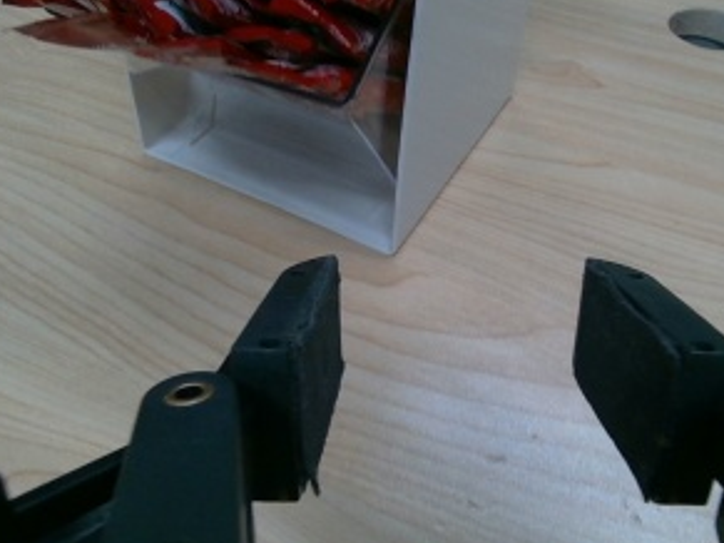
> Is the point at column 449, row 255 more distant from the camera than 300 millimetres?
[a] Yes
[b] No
b
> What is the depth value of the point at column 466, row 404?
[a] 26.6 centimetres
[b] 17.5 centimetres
b
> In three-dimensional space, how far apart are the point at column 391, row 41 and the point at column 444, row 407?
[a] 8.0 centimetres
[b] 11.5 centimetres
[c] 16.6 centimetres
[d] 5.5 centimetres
b
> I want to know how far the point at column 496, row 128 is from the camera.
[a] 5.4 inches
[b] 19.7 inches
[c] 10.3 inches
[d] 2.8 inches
c
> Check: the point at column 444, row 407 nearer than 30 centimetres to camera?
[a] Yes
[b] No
a
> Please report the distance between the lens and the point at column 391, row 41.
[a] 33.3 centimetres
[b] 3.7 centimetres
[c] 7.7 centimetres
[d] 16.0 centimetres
d
